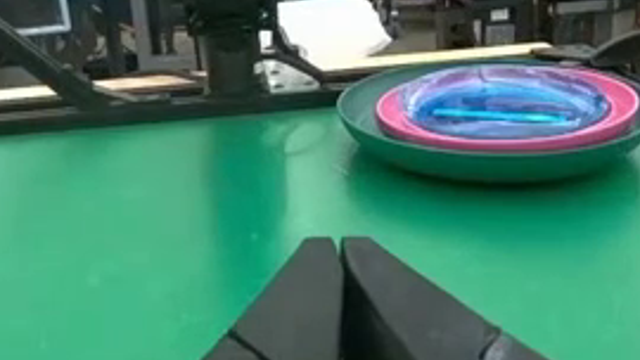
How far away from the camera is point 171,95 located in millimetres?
770

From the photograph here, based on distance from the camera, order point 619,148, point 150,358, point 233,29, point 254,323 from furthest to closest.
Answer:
point 233,29
point 619,148
point 150,358
point 254,323

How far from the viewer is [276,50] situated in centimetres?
79.3

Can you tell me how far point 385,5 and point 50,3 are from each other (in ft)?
6.300

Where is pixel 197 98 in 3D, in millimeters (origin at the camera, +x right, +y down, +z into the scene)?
(-122, -81, 747)

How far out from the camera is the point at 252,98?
0.748m

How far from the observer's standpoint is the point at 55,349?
401 millimetres

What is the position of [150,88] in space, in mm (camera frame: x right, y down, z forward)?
(-181, -97, 795)

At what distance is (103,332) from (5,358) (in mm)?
51

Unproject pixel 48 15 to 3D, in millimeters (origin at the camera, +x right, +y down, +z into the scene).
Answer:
(-955, -578, 2587)

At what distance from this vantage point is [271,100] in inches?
29.55

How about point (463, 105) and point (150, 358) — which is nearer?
point (150, 358)

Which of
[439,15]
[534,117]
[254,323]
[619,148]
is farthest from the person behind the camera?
[439,15]

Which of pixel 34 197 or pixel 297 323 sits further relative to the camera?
pixel 34 197

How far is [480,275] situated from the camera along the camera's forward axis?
0.457m

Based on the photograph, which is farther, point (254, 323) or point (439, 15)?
point (439, 15)

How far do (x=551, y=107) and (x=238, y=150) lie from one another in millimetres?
259

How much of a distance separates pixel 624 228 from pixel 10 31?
0.550 metres

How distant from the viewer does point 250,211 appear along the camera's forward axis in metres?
0.550

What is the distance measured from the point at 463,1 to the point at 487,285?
8.894 feet

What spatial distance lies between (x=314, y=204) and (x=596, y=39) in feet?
8.412

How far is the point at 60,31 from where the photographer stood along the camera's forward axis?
2609 mm

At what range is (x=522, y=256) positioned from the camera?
0.476 metres
